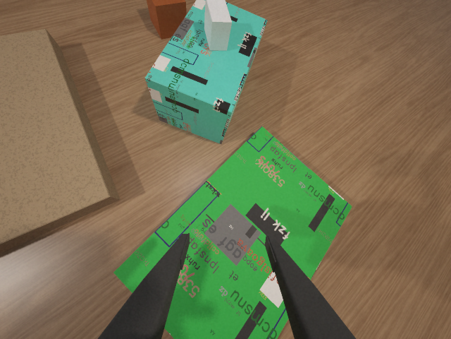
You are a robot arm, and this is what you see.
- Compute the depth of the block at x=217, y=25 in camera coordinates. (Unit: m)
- Roughly 0.170 metres from the viewpoint.
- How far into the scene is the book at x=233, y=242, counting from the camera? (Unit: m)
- Close to 0.191 metres.
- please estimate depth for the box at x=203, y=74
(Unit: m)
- The depth is 0.183 metres.
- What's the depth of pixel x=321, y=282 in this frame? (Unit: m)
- 0.215 metres from the camera.
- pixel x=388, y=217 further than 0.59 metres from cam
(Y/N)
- N
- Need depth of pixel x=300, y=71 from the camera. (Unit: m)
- 0.320 metres or so.
